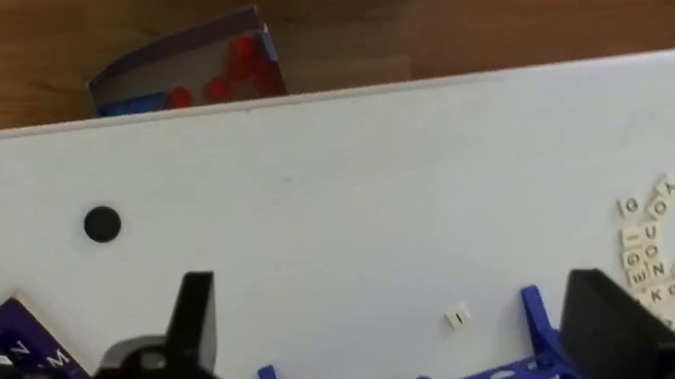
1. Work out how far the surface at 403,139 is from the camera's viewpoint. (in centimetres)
59.5 centimeters
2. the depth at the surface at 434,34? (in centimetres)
123.0 centimeters
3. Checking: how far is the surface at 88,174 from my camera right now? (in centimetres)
54.5 centimeters
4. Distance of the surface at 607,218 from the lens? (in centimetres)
64.7 centimeters
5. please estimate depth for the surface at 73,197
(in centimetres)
54.5 centimeters
